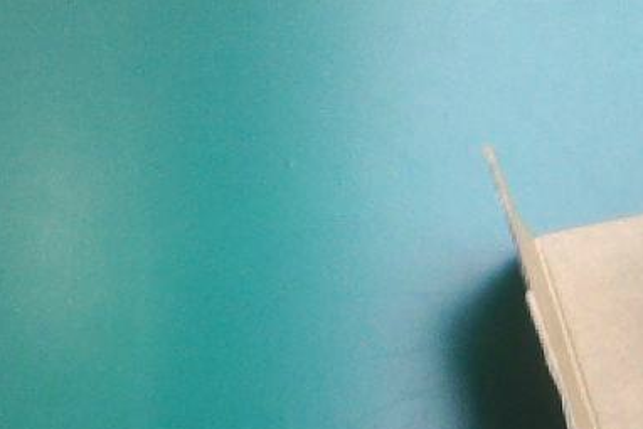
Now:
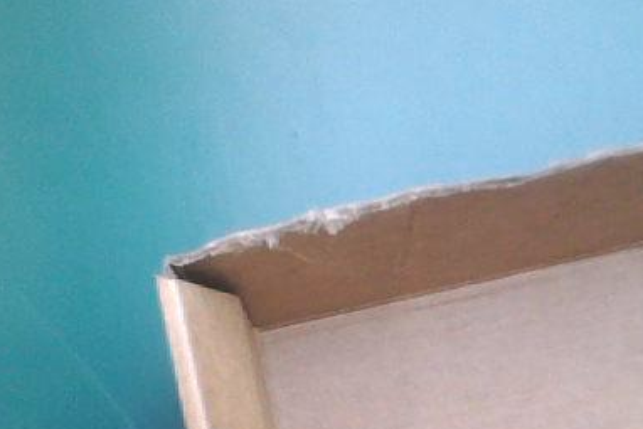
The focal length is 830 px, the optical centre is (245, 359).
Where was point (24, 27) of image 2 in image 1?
out of view
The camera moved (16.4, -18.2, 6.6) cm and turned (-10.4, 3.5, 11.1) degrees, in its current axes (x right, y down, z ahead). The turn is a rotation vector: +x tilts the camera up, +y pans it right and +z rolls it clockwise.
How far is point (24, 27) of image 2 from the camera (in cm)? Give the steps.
Same point in image 1: out of view, so can't triangulate
Depth ≈ 30.9 cm
